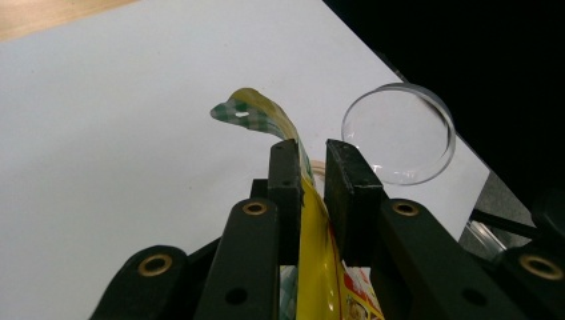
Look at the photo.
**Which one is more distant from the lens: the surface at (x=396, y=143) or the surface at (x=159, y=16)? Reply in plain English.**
The surface at (x=159, y=16), it's more distant.

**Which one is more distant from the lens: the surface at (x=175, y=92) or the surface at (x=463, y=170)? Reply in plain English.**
The surface at (x=463, y=170), it's more distant.

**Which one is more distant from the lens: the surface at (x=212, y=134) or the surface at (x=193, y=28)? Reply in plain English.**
The surface at (x=193, y=28), it's more distant.

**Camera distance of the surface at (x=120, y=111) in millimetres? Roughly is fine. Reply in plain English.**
The camera is 292 millimeters from the surface at (x=120, y=111).

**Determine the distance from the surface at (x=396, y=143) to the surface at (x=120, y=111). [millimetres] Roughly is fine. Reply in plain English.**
approx 264 millimeters

